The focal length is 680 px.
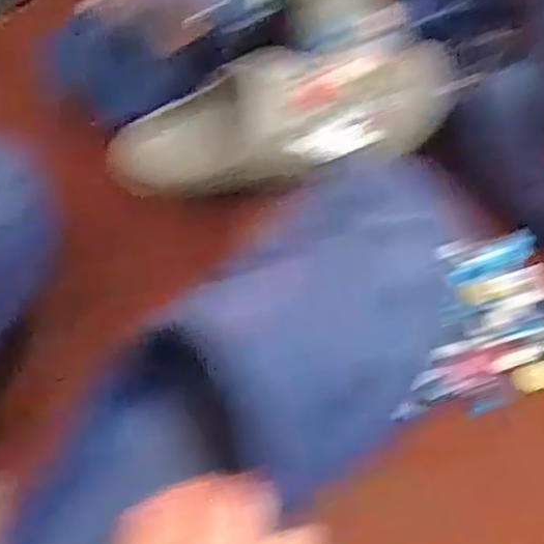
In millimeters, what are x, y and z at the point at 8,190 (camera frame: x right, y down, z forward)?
(-220, -68, 570)

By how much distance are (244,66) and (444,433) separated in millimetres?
350

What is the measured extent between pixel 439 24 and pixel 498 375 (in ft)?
1.289

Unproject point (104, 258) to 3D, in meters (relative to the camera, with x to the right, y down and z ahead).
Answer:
(-0.143, -0.012, 0.582)

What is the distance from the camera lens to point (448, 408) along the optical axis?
0.487 m

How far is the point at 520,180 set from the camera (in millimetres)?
605

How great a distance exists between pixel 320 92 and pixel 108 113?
0.231m

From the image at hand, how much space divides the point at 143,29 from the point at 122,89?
62mm

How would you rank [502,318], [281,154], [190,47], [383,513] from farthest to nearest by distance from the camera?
[190,47] → [281,154] → [502,318] → [383,513]

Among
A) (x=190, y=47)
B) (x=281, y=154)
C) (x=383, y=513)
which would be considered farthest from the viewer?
(x=190, y=47)

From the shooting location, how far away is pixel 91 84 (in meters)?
0.722

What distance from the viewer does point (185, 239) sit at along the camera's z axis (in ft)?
1.913

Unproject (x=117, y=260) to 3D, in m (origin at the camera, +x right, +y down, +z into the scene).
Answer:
(-0.131, -0.010, 0.579)

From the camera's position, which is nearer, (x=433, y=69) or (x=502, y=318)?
(x=502, y=318)

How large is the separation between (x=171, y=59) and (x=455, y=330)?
381mm

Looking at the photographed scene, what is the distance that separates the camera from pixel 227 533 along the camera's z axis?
0.283 metres

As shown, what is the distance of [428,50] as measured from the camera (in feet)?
2.032

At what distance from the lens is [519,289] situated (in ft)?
1.753

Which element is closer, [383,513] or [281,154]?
[383,513]

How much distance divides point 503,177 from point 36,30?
58.8cm

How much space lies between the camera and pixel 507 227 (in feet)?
2.025

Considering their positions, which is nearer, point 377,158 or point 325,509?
point 325,509

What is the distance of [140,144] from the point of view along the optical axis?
2.087ft
